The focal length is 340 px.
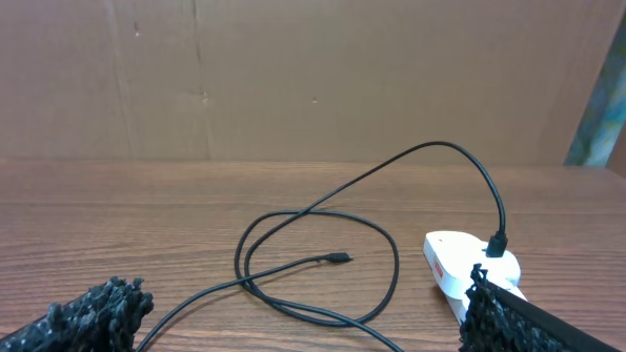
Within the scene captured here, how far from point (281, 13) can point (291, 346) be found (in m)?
0.471

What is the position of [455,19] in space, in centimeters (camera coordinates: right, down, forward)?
(22.3, -24.6, 53.6)

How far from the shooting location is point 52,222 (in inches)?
17.48

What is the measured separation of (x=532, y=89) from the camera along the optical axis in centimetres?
58.1

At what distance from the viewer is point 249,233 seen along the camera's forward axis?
1.408 ft

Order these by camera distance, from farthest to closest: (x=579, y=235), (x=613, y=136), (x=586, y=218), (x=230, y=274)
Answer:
(x=613, y=136) → (x=586, y=218) → (x=579, y=235) → (x=230, y=274)

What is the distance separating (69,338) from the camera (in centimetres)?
6.7

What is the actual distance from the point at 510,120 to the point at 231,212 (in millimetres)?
501

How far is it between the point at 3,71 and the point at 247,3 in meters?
0.442

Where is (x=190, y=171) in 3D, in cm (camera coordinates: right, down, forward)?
(-21.3, -0.7, 59.0)

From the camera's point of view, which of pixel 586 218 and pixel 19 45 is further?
pixel 19 45

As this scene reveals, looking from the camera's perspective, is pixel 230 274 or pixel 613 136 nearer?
pixel 230 274

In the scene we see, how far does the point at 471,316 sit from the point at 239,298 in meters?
0.276

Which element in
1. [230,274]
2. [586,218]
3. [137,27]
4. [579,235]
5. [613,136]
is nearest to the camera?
[230,274]

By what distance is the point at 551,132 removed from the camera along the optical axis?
612 millimetres

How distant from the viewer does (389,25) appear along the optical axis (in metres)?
0.540

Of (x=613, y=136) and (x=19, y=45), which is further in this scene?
(x=613, y=136)

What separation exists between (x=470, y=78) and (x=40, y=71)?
73.3 centimetres

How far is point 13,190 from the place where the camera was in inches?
20.39

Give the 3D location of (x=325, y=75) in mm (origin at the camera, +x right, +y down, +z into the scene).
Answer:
(21, -170, 572)

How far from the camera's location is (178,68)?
0.569 meters

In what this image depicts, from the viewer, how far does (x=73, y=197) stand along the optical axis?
1.656 ft

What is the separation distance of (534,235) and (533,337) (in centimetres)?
43.7
